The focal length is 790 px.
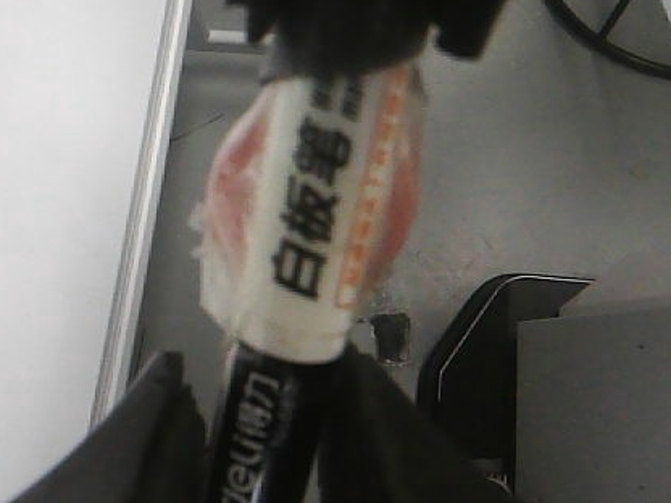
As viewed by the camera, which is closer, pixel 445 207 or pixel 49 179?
pixel 49 179

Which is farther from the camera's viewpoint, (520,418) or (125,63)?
(520,418)

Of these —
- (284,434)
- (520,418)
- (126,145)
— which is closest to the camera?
(284,434)

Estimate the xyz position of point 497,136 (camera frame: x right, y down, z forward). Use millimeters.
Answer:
(240, -172, 1199)

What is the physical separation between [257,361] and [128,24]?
0.351 metres

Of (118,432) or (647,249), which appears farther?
(647,249)

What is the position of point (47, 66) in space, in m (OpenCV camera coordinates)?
(-0.138, -0.089, 0.368)

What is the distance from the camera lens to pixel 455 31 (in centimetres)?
9.4

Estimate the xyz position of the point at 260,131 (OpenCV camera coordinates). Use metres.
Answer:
(-0.010, -0.016, 0.105)

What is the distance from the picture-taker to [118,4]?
1.343 feet

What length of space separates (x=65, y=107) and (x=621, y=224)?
94.6cm

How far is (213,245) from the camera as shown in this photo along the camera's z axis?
12.0 centimetres

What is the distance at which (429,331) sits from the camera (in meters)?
1.115

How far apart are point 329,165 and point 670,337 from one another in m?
0.613

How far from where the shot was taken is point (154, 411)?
0.100 m

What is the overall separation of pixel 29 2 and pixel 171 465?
325 mm

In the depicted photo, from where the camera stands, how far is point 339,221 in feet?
0.334

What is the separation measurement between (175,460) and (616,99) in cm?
122.1

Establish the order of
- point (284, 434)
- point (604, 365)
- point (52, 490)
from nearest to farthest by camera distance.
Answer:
point (52, 490), point (284, 434), point (604, 365)

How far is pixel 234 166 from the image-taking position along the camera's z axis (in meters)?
0.112

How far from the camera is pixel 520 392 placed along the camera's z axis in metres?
0.899

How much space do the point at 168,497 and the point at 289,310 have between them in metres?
0.028

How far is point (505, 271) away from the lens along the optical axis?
1.138 metres
